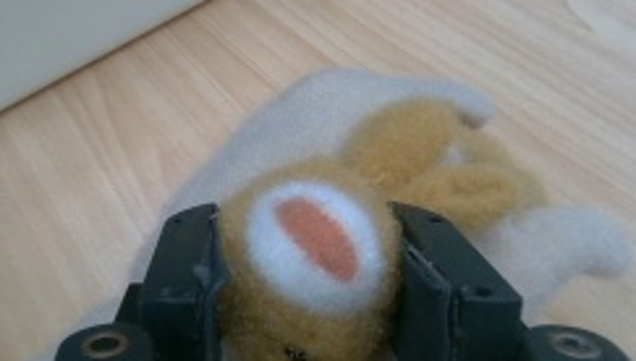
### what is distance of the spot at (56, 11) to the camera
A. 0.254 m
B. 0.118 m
A

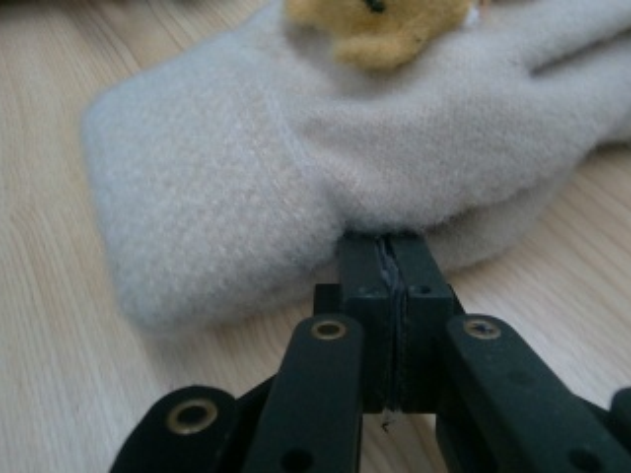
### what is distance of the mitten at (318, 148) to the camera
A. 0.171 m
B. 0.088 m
B

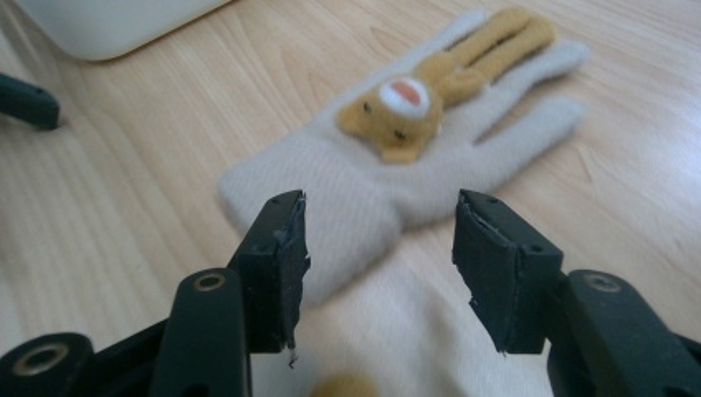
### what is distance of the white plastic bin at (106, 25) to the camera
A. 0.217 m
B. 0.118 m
A

